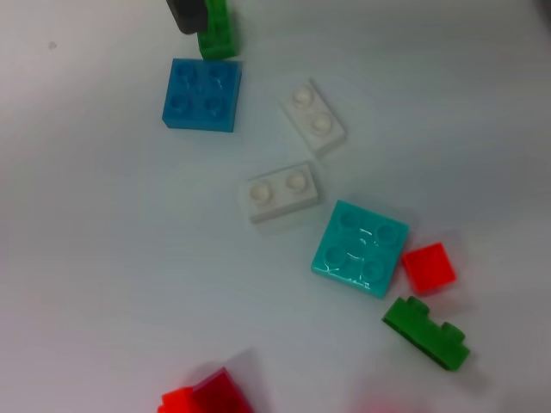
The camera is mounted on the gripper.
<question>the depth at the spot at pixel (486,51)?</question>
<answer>23.5 centimeters</answer>
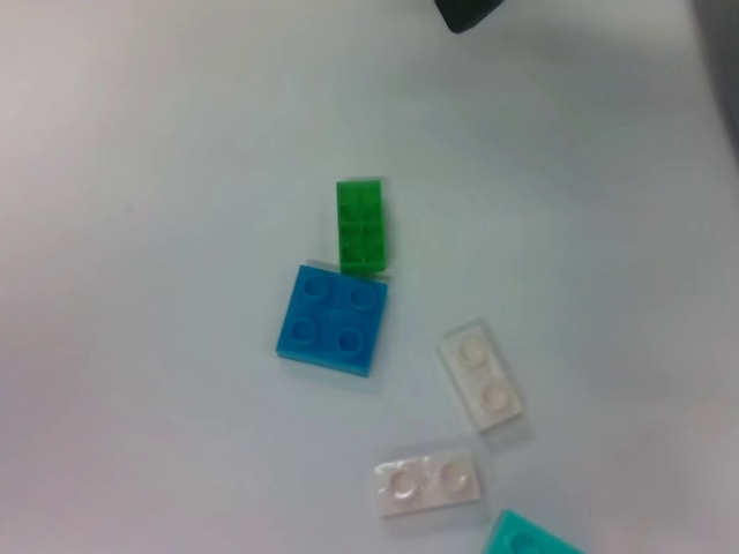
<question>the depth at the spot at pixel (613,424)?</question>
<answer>22.8 centimeters</answer>
